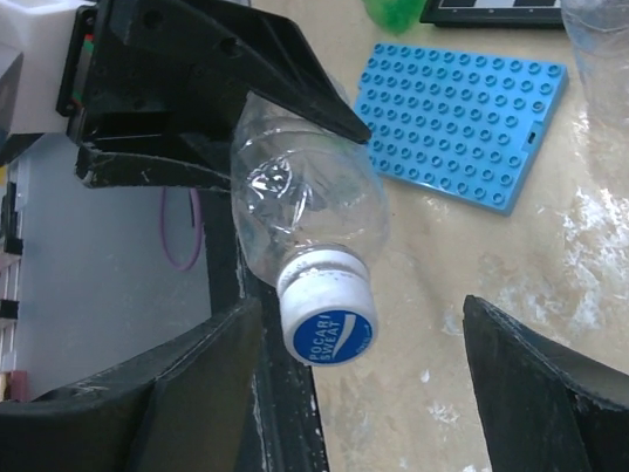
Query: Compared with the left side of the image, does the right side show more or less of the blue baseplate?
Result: More.
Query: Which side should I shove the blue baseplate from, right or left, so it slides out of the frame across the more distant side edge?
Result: Right.
